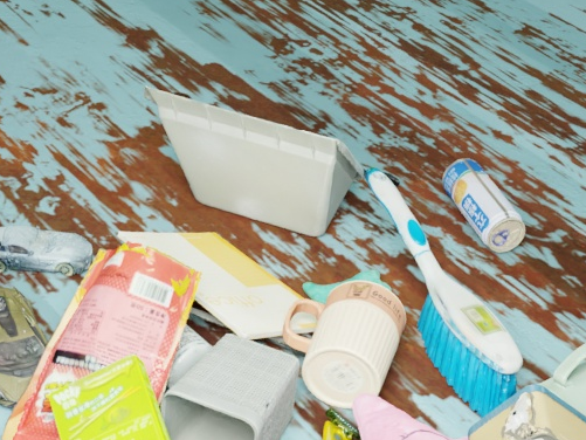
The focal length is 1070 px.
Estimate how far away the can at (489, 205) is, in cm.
131.1
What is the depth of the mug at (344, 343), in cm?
105.4
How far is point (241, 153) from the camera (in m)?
1.162
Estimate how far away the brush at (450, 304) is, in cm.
112.2
